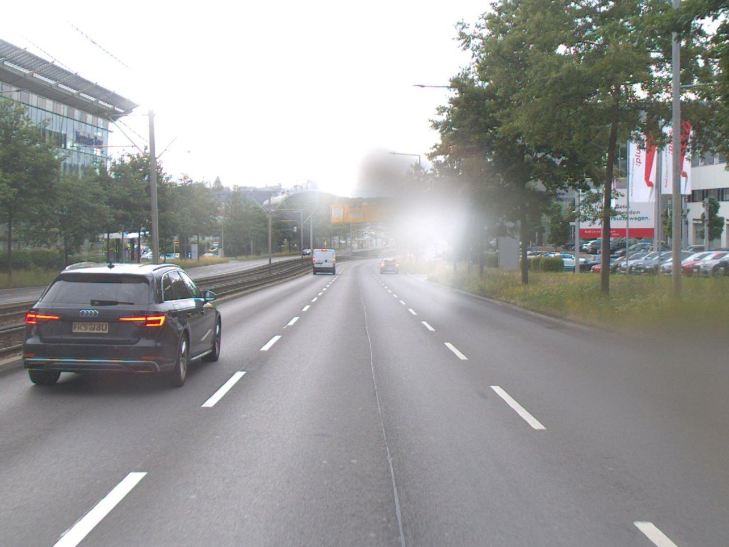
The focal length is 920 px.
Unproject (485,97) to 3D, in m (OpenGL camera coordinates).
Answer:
(4.62, 6.42, -34.88)

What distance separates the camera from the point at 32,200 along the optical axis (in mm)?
58147

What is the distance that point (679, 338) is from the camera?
1534cm

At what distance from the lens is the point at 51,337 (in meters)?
9.31

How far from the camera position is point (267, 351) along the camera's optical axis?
50.0ft

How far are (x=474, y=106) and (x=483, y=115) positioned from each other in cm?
55

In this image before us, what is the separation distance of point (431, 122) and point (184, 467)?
30.7 metres

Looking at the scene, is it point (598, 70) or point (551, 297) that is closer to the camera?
point (598, 70)

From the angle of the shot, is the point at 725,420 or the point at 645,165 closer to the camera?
the point at 725,420

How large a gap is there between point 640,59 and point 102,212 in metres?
57.9

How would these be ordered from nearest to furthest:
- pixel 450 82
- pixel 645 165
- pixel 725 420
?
pixel 725 420
pixel 450 82
pixel 645 165

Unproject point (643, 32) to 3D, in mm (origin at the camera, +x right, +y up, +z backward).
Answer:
(4017, 3311, -13075)

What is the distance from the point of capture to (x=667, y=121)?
860 inches

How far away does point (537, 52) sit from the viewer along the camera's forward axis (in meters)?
23.8

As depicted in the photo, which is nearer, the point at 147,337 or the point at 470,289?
the point at 147,337

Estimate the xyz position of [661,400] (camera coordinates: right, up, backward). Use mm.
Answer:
(3334, -1350, -10243)

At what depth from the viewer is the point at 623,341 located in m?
17.3

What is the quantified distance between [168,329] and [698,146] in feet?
58.7

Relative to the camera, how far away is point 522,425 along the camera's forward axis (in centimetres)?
861

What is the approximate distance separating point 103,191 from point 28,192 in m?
15.7

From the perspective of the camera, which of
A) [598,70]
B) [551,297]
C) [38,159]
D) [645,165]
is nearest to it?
[598,70]

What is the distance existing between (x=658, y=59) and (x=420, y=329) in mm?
8935

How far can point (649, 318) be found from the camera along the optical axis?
18238 millimetres
